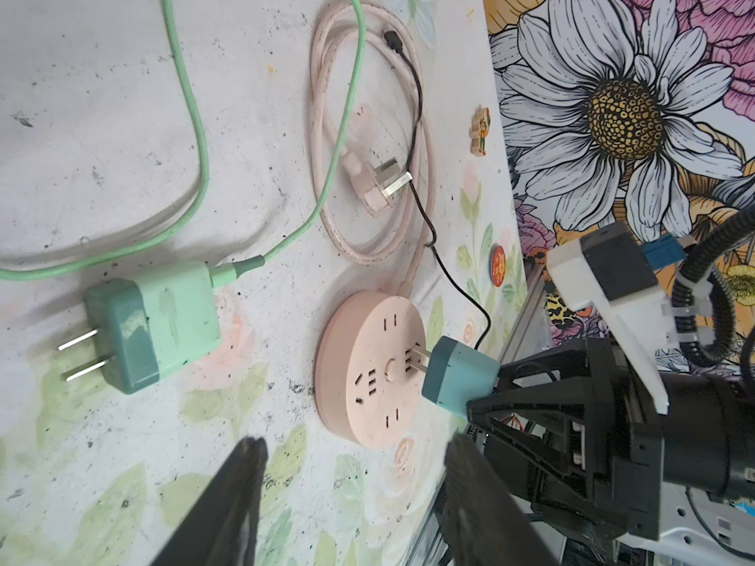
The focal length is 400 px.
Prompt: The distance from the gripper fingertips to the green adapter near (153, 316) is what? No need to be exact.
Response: Approximately 110mm.

